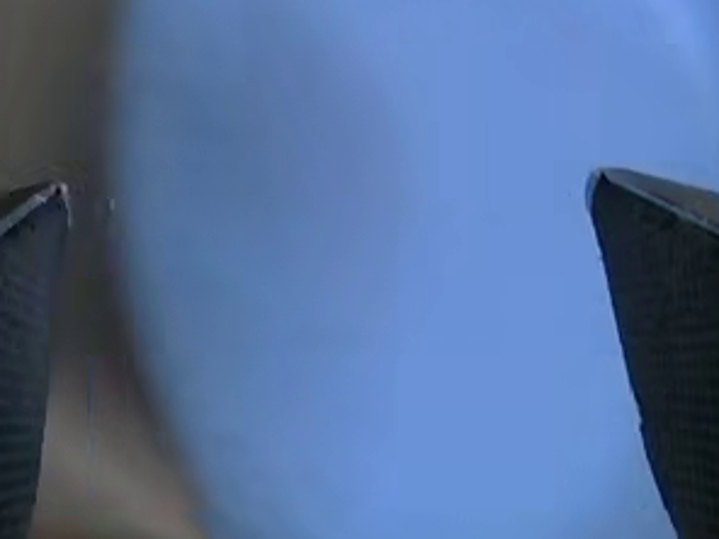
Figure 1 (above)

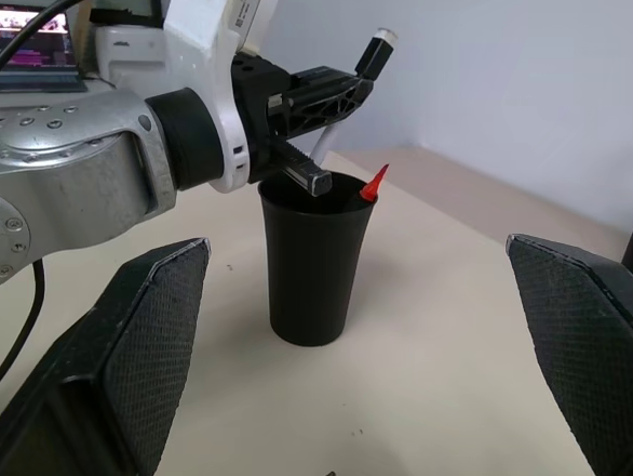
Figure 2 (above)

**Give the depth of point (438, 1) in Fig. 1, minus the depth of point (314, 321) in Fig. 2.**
-10.3 centimeters

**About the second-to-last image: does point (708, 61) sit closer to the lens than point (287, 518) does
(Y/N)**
N

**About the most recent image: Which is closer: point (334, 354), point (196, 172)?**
point (196, 172)

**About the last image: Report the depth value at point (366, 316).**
34.4 centimeters

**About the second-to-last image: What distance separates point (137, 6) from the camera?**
13.6 centimeters

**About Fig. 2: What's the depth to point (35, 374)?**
5.7 centimeters

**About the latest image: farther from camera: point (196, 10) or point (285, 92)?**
point (285, 92)

